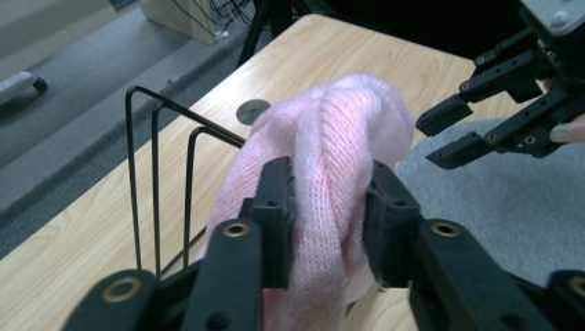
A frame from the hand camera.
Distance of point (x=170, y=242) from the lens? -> 30.5 cm, roughly.
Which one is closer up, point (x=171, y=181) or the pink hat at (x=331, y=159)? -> The pink hat at (x=331, y=159), by the look of it.
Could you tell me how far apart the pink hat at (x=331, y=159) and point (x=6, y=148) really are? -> Close to 165.5 cm.
